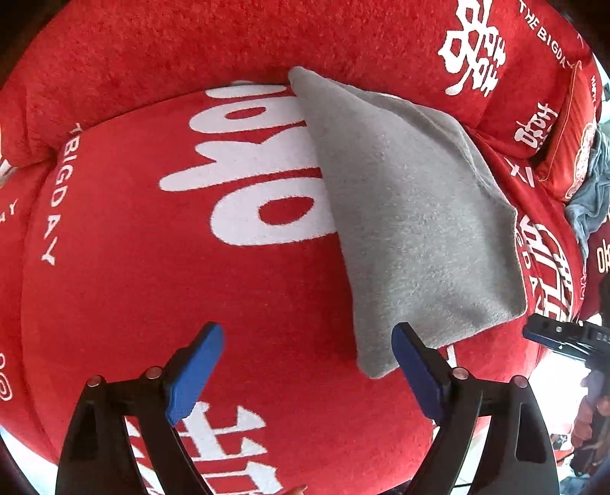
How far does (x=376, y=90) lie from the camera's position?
0.261m

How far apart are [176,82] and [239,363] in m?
0.296

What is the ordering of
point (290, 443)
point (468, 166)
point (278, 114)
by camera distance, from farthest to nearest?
1. point (278, 114)
2. point (468, 166)
3. point (290, 443)

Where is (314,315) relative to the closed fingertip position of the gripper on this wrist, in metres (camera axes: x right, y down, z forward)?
(0.006, 0.005, 0.036)

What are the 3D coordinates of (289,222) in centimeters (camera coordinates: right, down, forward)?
(-1.3, -2.9, 18.3)

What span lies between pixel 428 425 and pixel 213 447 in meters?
0.184

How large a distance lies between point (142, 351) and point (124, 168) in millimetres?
177

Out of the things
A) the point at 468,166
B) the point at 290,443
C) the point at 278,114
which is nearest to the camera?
the point at 290,443

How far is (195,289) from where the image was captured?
15.8cm

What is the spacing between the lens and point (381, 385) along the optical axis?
159mm

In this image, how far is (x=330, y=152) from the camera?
172 mm

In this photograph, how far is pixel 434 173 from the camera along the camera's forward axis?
16.5 cm

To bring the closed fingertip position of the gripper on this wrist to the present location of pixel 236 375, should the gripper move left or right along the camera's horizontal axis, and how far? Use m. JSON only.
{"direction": "left", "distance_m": 0.048}

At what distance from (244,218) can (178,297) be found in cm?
8.0

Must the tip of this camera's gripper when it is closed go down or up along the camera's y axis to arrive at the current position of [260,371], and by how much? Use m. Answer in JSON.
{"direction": "down", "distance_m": 0.044}

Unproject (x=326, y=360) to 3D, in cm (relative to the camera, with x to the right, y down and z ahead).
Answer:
(1.5, 7.3, 15.9)

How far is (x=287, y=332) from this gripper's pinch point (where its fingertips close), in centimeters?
3.6

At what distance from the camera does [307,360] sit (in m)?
0.157

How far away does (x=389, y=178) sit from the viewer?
0.150m

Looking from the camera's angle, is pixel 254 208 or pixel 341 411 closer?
pixel 341 411

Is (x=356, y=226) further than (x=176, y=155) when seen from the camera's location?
No

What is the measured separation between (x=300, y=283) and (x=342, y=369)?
0.072 metres

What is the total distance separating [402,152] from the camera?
0.161 metres

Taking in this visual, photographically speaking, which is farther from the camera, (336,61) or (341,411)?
(336,61)

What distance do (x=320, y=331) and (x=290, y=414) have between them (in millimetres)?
68

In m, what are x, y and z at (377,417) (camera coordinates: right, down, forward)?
(0.057, 0.126, 0.151)

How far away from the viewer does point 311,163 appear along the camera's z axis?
204mm
